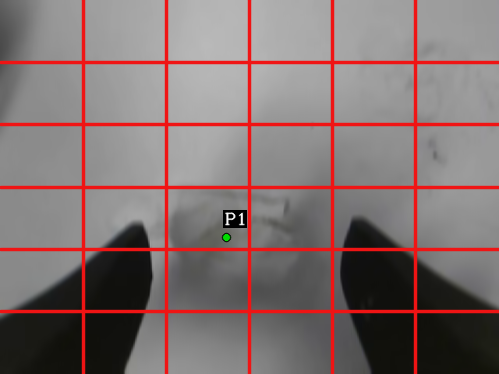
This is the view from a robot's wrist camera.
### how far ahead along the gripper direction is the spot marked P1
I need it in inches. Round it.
about 1 inch

